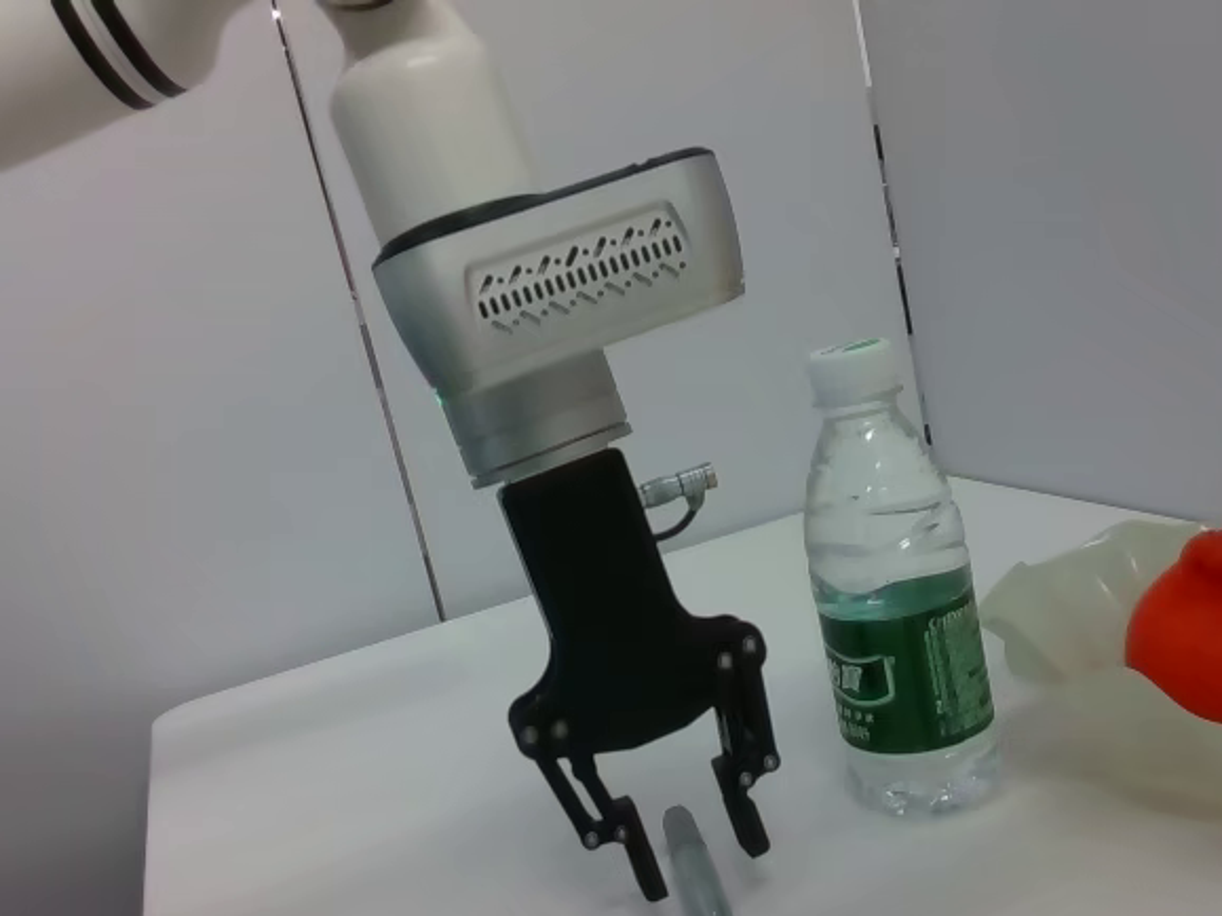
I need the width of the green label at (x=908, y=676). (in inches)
2.3 inches
